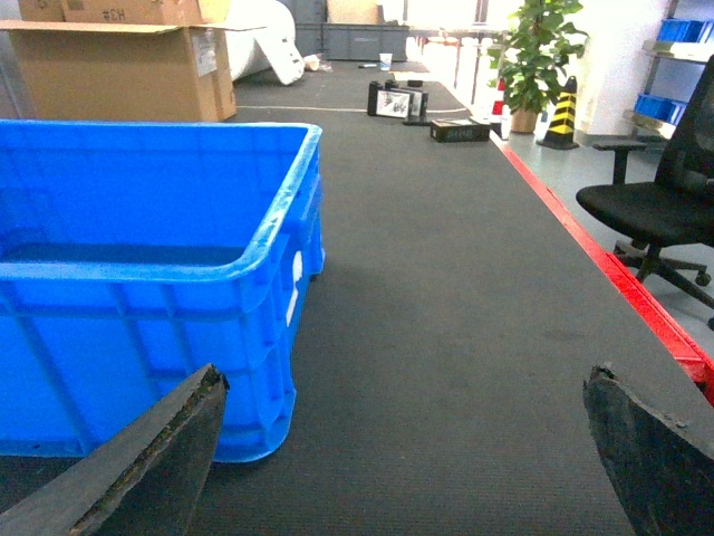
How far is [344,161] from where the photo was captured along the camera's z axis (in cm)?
98.6

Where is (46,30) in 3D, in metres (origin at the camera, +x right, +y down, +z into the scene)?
(-0.749, -0.576, 1.042)

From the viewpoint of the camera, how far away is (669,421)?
7.7 centimetres

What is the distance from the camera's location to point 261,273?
0.855 feet

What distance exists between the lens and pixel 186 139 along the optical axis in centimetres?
50.1

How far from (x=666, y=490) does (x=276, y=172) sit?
49.4cm

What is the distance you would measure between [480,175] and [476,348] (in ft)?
1.802

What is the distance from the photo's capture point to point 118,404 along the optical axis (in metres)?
0.293

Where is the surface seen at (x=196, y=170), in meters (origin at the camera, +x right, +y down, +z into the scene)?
(-0.197, -0.124, 0.520)

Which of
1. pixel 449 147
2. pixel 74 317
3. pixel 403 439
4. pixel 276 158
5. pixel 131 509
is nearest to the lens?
pixel 131 509

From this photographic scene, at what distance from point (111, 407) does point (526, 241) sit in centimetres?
54.9

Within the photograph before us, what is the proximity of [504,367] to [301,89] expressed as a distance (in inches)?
66.80

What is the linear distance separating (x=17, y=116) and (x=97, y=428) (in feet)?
4.370

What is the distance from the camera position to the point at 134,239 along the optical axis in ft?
1.878

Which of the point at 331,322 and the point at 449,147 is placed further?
the point at 449,147

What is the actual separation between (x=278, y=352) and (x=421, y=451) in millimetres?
132

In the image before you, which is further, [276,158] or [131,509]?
[276,158]

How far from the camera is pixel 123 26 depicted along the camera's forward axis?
40.75 inches

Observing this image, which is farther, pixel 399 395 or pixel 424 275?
pixel 424 275

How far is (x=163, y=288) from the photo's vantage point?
23.9 centimetres

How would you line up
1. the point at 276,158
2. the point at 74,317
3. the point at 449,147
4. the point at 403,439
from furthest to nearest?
1. the point at 449,147
2. the point at 276,158
3. the point at 403,439
4. the point at 74,317

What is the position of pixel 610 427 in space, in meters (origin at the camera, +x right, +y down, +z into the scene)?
(0.050, 0.031, 0.092)

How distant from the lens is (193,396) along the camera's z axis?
0.086m
